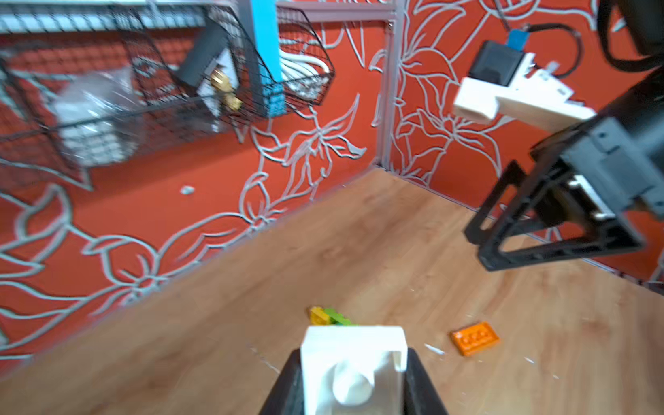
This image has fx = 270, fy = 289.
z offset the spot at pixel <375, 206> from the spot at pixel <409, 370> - 24.4 inches.
